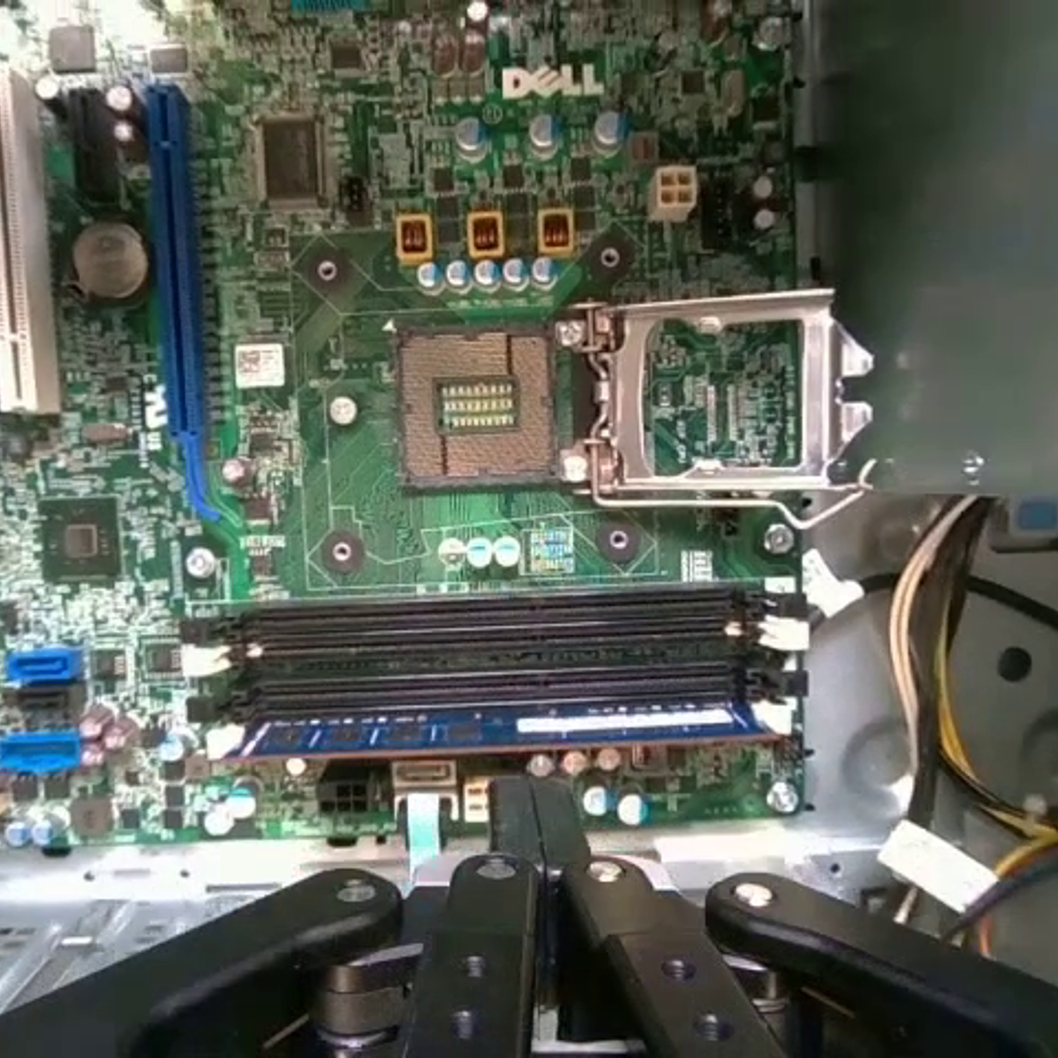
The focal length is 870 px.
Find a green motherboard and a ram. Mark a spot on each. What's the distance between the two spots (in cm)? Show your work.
Green motherboard: at (314, 474), depth ≈ 23.5 cm
Ram: at (503, 726), depth ≈ 22.3 cm
Difference in the image plane ≈ 8.2 cm
Depth difference = 23.5 − 22.3 = 1.2 cm
Straight-line distance = √(difference in the image plane² + depth difference²) = √(8.2² + 1.2²) = 8.3 cm
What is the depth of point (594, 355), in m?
0.23
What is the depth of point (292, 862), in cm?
25.5
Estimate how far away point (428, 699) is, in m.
0.23
